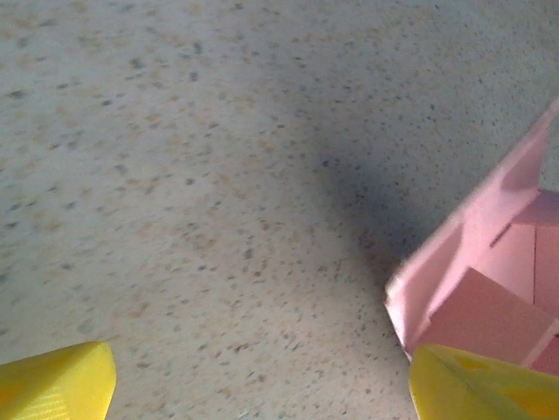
> Which way must you shift to be aligned with the pink card near 477,289: left or right? Use a full sentence.
The pink card near 477,289 is positioned to the gripper's right.
> How far forward until the jaws are level with the pink card near 477,289 (m)? Use a full sentence.
In the pointing direction, the distance still to close between the jaws and the pink card near 477,289 is 0.065 m.
